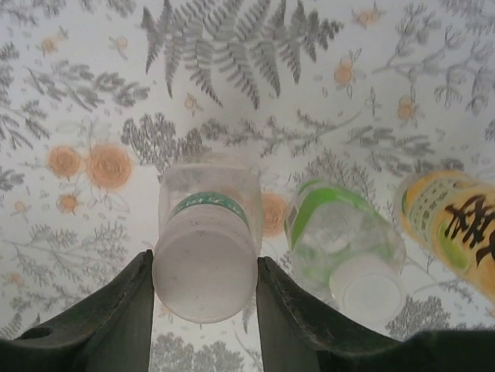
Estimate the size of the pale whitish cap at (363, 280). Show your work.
Real size ≈ 3.4 cm
Endpoints: (352, 258), (384, 322)
Apparent size = √((384 - 352)² + (322 - 258)²) = 72 px
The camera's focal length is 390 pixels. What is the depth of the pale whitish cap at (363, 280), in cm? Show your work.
Distance from the camera = focal length · real size / apparent size = 390 · 3.4 / 72 = 18.4 cm
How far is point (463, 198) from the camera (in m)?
0.242
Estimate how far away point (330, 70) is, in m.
0.305
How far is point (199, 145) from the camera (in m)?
0.332
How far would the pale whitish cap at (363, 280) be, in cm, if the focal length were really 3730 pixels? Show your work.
Distance from the camera = focal length · real size / apparent size = 3730 · 3.4 / 72 = 176.1 cm
